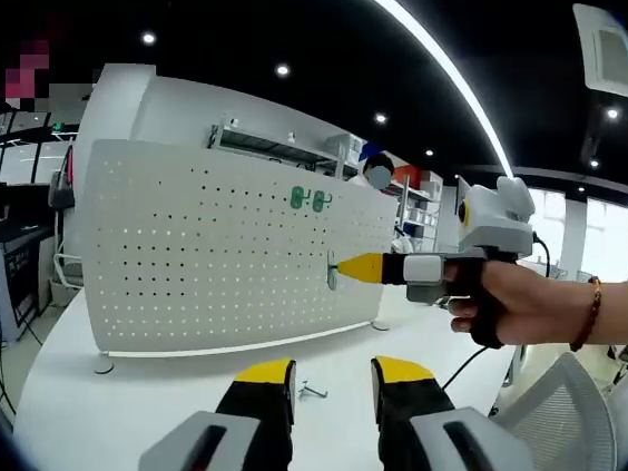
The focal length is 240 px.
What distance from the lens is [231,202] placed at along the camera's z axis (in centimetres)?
38.3

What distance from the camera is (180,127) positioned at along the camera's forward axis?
7.199ft

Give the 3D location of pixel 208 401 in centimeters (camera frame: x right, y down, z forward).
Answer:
(-16.2, 24.1, 26.0)

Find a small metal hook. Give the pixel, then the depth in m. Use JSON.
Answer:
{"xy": [314, 392], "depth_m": 0.320}

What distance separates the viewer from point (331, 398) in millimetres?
317

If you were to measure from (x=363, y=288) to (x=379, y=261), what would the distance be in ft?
1.44

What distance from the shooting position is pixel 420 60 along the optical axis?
1.94 meters

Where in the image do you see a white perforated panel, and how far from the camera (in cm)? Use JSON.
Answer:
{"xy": [234, 255], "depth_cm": 39.9}

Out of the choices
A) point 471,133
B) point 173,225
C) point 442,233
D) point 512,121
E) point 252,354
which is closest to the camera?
point 173,225

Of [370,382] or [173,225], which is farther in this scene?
[370,382]

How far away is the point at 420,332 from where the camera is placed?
599 millimetres

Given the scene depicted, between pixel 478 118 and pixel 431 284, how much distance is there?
3.06 m

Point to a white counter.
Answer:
[123, 412]

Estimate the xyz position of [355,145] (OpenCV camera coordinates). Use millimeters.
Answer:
(567, -1267, 3094)

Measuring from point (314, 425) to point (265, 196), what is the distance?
38.4 centimetres

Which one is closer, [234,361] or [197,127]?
[234,361]

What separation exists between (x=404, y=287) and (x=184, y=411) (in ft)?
3.63

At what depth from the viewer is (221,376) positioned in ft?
1.07

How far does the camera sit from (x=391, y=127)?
12.421 feet

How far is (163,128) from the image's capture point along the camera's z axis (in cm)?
207.0
